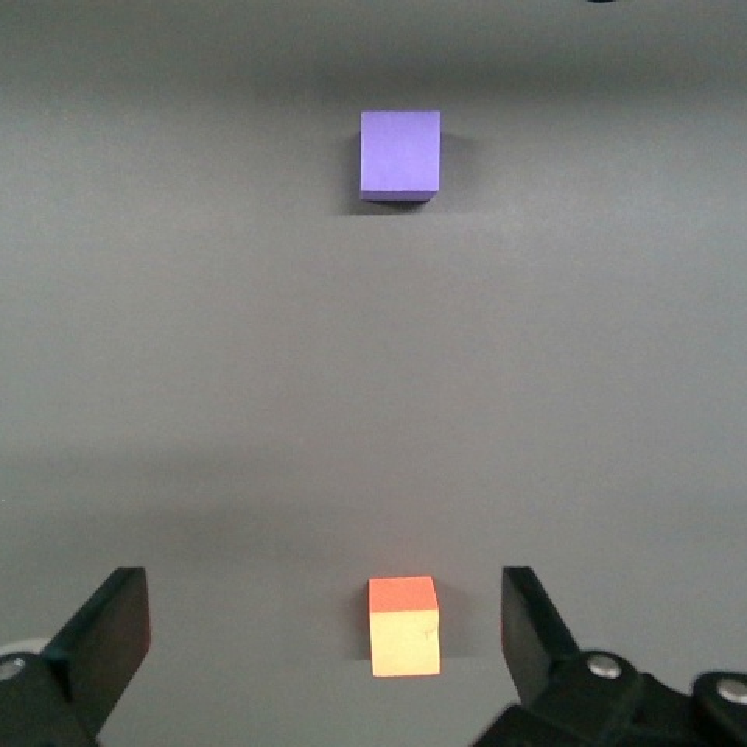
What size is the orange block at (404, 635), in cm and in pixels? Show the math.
Actual span ≈ 8.3 cm
Edges: (402, 577), (406, 673)
Span in the image = sqrt((406 - 402)^2 + (673 - 577)^2) = 96 px
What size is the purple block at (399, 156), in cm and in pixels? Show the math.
Actual span ≈ 6.6 cm
Edges: (399, 112), (399, 199)
Span in the image = 199 - 112 = 87 px
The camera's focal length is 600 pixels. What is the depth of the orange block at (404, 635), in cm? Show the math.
Distance from the camera = focal length * actual span / span in the image = 600 * 8.3 / 96 = 51.9 cm
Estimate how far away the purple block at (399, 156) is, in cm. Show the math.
Distance from the camera = focal length * actual span / span in the image = 600 * 6.6 / 87 = 45.5 cm
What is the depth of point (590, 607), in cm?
58.4
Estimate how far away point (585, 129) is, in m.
0.516
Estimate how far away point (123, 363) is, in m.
0.552
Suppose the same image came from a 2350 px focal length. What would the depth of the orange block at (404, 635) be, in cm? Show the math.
Distance from the camera = focal length * actual span / span in the image = 2350 * 8.3 / 96 = 203.2 cm
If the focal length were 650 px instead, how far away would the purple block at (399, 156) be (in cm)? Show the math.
Distance from the camera = focal length * actual span / span in the image = 650 * 6.6 / 87 = 49.3 cm
